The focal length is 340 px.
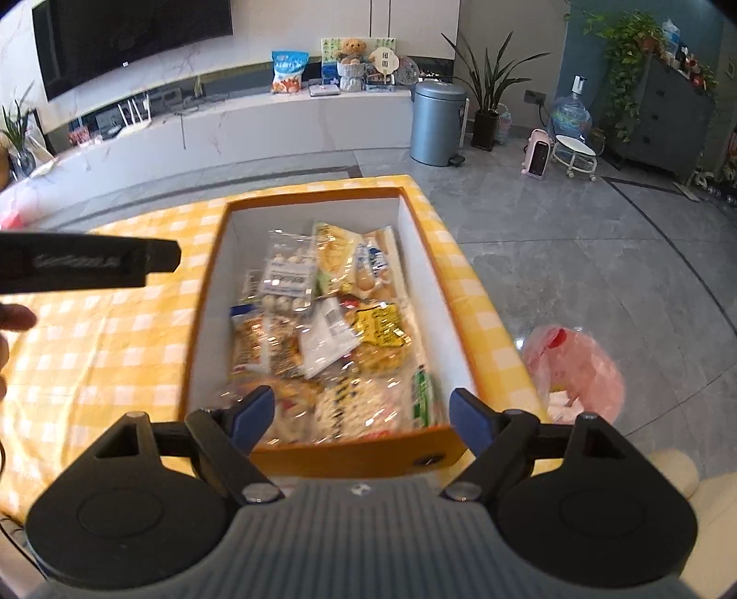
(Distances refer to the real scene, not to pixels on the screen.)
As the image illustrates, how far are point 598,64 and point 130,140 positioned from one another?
2.844 meters

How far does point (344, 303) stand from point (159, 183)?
166.5 cm

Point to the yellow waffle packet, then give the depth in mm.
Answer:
(380, 325), 355 mm

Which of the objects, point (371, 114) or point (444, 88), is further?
point (371, 114)

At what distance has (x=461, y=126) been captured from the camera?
144.4 centimetres

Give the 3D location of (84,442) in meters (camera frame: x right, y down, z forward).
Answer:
(-0.322, 0.151, 0.275)

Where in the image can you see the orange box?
(350, 454)

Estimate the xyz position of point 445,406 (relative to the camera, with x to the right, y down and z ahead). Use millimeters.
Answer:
(72, 86, 297)

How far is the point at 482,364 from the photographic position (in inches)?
14.20

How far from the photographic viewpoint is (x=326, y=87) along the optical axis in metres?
1.491

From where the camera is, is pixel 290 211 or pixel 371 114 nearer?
pixel 290 211

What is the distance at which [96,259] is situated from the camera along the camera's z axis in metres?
0.094

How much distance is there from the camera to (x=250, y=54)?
52.35 inches

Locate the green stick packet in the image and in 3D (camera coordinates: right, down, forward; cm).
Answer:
(422, 392), at (5.3, 7.6, 31.1)

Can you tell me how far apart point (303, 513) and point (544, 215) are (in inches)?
60.64

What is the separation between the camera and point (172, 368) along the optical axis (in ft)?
1.150

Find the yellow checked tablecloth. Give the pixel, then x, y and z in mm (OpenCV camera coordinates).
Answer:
(102, 350), at (-350, 54, 360)

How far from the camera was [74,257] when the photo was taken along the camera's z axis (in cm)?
8.5

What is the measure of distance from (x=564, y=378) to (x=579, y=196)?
133.7 cm

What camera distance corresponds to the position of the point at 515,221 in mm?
1255

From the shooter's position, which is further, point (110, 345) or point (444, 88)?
point (444, 88)
